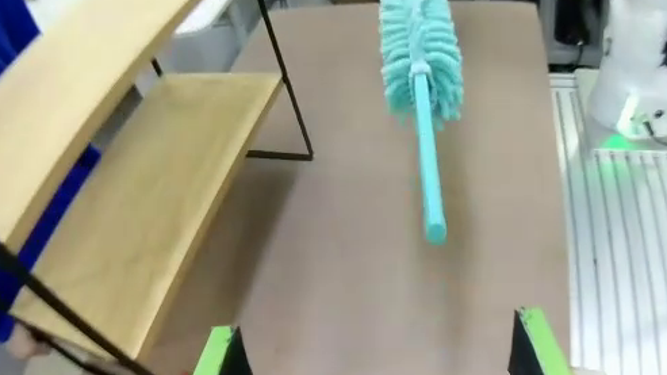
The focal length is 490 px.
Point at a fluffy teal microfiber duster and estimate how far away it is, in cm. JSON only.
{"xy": [422, 73], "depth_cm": 36.9}
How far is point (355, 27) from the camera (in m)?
0.971
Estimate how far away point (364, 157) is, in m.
0.724
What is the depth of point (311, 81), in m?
0.870
